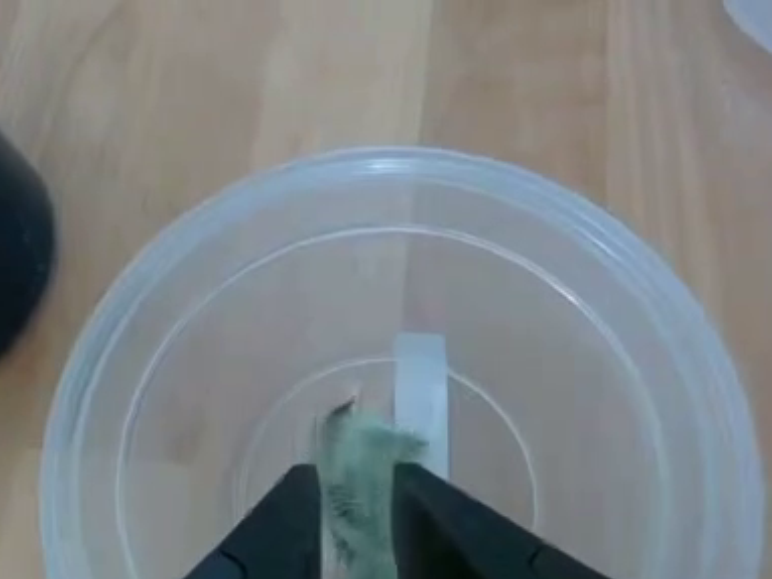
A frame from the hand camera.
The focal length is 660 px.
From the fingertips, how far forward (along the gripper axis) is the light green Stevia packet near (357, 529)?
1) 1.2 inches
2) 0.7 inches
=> 2)
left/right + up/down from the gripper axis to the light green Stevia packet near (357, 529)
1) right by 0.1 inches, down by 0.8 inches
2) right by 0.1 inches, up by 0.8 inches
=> 1)
